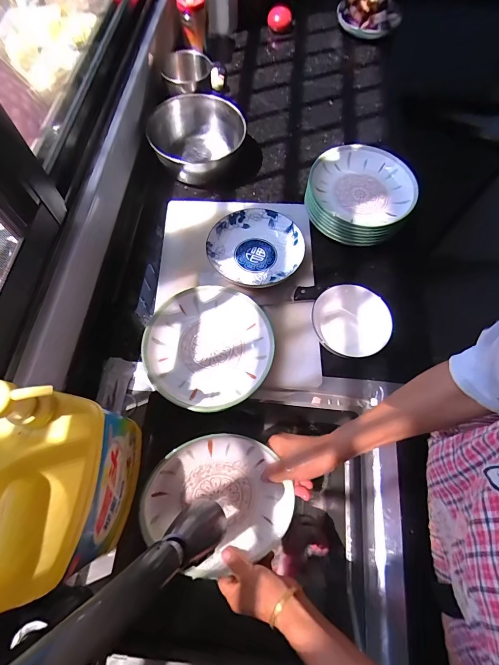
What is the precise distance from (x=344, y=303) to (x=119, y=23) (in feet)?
2.299

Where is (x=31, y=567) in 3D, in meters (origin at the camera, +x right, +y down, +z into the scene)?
(-0.184, 0.199, 0.281)

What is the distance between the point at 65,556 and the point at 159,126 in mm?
790

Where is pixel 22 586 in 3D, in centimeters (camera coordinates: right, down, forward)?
(-18.7, 20.8, 27.2)

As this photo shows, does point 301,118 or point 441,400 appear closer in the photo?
point 441,400

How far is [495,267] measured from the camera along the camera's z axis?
55.67 inches

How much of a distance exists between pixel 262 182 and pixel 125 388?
0.529 metres

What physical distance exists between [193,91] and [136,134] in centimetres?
19.1

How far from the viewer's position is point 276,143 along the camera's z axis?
0.801 meters

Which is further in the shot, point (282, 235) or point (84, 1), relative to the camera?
point (84, 1)

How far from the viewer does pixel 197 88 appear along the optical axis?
74.3 centimetres

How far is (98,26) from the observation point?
606mm

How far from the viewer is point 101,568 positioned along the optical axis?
0.456 meters

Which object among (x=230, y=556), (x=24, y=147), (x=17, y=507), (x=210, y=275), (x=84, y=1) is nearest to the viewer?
(x=17, y=507)

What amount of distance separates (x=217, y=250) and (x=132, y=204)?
0.890ft

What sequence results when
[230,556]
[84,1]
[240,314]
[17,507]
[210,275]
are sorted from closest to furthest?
1. [17,507]
2. [230,556]
3. [240,314]
4. [210,275]
5. [84,1]

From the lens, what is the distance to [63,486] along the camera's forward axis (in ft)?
0.977

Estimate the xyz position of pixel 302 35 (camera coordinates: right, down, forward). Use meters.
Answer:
(0.162, -0.910, 1.014)

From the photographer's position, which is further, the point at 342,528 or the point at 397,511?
the point at 342,528

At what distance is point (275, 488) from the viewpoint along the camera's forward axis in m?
0.483

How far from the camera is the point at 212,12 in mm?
966

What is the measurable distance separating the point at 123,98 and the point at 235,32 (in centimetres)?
67.1

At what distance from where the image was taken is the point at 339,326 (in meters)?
0.603
